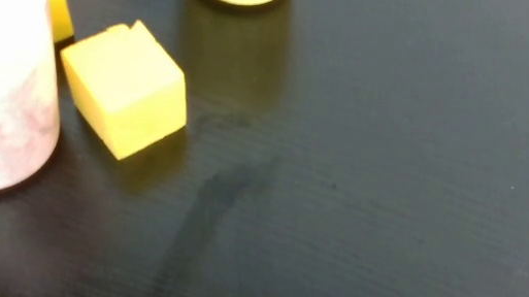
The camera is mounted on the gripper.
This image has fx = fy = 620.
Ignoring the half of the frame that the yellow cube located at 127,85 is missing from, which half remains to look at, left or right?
left

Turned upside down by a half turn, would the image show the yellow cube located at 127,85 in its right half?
yes

